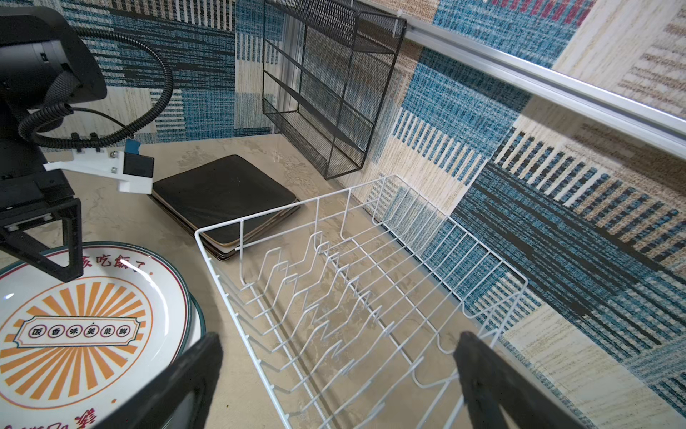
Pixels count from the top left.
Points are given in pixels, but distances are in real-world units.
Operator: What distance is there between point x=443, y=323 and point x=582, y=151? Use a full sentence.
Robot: A straight line from point x=443, y=323 to point x=582, y=151 would be 0.338 m long.
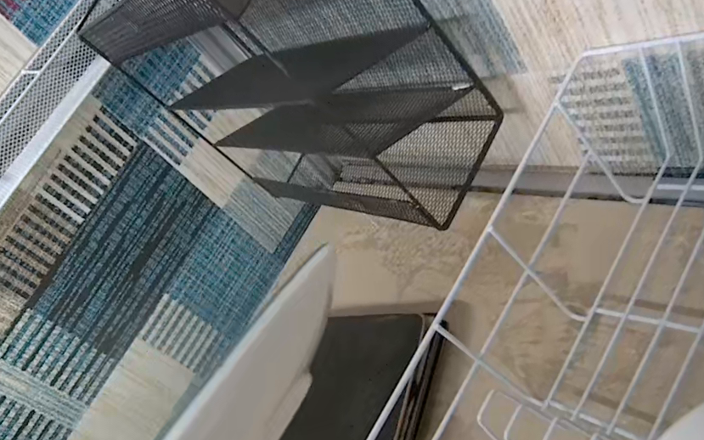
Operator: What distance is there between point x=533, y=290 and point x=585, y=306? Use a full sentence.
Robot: A straight line from point x=533, y=290 to point x=585, y=306 would be 0.054 m long.
